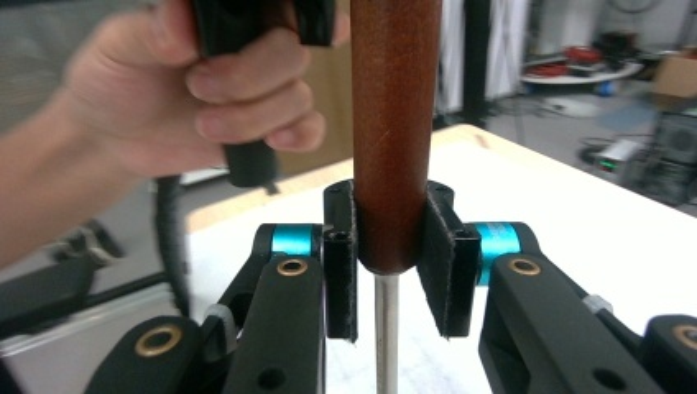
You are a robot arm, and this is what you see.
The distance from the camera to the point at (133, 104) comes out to 159 millimetres.
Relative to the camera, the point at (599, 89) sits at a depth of 2527 millimetres.
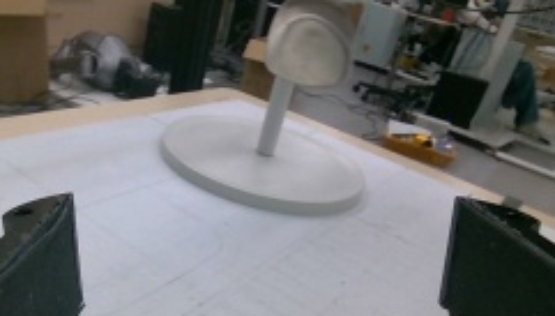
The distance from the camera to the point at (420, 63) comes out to 4359 millimetres.
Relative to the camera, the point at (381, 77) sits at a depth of 4729 millimetres.
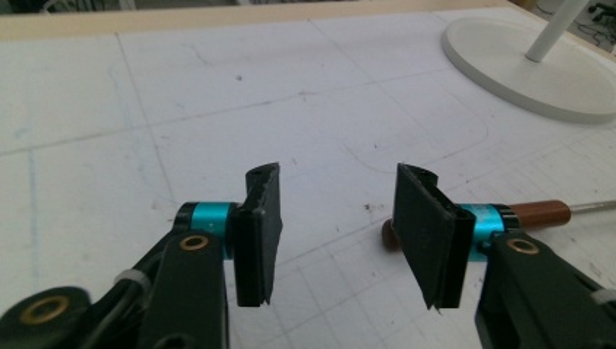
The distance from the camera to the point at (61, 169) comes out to 182 millimetres.
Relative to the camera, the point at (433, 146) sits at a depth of 250 millimetres.
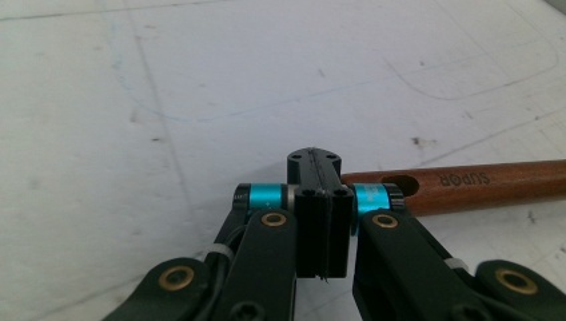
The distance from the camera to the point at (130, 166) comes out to 107 millimetres.
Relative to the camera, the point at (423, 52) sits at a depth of 175 millimetres.
